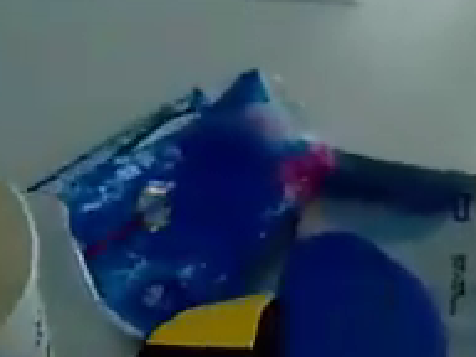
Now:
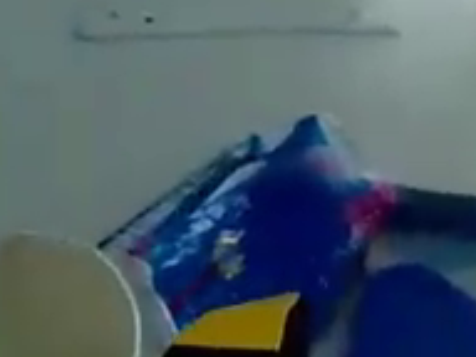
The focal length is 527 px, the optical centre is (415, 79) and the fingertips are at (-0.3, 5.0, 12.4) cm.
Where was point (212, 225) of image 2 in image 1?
[139, 173]
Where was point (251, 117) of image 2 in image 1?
[199, 73]
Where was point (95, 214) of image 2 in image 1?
[32, 157]
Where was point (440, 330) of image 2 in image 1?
[372, 304]
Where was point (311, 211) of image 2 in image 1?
[245, 169]
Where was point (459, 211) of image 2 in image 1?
[400, 182]
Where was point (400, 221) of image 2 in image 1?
[336, 187]
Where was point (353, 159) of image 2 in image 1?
[293, 120]
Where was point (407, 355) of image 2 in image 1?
[334, 327]
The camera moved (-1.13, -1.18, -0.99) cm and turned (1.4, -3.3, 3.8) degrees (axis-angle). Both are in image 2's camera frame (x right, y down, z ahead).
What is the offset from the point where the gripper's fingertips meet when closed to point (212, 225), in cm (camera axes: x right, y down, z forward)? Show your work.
Match in image 1: (139, 173)
Lens distortion: too large to triangulate
Depth by eye ≈ 20.6 cm
Right of the camera ≈ -8.7 cm
Down from the camera ≈ 6.2 cm
Offset = (right, down, depth) - fingertips = (-8.7, 6.2, 20.6) - (-0.3, 5.0, 12.4) = (-8.4, 1.2, 8.2) cm
Is that point where the fingertips would close? no
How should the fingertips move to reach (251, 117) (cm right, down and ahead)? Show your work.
Match in image 1: (199, 73)
Lens distortion: too large to triangulate
Depth by eye ≈ 33.4 cm
Right of the camera ≈ -10.8 cm
Down from the camera ≈ 2.5 cm
Offset = (right, down, depth) - fingertips = (-10.8, 2.5, 33.4) - (-0.3, 5.0, 12.4) = (-10.5, -2.5, 21.0) cm
Is that point where the fingertips would close? no
